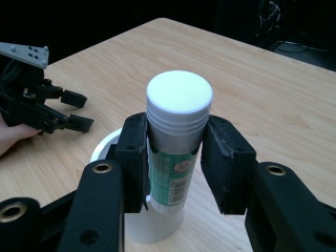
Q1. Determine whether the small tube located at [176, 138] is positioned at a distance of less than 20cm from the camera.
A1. Yes.

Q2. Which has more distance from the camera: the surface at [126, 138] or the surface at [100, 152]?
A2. The surface at [100, 152].

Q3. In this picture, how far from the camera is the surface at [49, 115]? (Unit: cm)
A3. 30.3cm.

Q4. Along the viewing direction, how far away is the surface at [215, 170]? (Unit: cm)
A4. 8.7cm.

